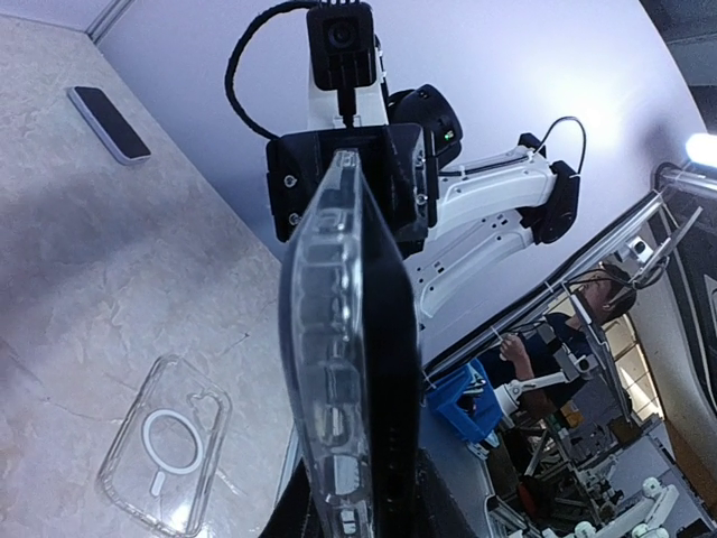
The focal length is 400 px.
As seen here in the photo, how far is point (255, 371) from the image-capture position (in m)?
0.417

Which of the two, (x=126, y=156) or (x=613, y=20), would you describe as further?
(x=613, y=20)

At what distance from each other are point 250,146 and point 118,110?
0.256 metres

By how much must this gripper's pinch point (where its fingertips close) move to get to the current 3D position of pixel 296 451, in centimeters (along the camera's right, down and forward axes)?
(-6.8, 13.8, 28.7)

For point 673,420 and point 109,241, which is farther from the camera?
point 673,420

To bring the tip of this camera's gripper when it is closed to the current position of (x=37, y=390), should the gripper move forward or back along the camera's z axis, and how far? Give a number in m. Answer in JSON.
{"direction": "forward", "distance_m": 0.095}

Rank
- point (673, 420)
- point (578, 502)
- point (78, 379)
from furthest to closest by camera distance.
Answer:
point (673, 420) → point (578, 502) → point (78, 379)

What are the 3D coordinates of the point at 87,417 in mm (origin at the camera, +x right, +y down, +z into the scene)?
(-185, 100, 212)

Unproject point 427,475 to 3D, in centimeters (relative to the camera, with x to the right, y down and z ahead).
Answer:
(1.5, 4.4, 7.7)

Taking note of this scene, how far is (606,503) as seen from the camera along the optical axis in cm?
243.9

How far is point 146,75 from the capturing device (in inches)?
24.80

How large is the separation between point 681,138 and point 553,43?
1.249ft

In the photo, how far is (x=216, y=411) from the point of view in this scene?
0.327m

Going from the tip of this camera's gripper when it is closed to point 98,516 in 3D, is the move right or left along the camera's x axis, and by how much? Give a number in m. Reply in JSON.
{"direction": "left", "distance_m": 0.160}

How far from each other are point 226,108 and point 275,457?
0.589 meters

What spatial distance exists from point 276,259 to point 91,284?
0.394 m

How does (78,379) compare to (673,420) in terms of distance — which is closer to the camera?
(78,379)

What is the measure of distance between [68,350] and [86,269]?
0.295ft

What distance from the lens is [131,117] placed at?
0.524m

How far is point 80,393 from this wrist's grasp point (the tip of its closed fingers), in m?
0.235

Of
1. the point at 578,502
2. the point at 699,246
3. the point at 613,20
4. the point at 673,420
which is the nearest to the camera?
the point at 613,20

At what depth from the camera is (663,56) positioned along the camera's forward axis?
1.919ft

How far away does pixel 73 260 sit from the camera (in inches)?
11.13

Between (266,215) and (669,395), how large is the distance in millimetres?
5788

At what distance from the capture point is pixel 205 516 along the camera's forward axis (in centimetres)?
23.7

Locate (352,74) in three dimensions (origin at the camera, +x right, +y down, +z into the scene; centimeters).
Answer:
(-0.4, -10.7, 19.9)

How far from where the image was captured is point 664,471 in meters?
2.414
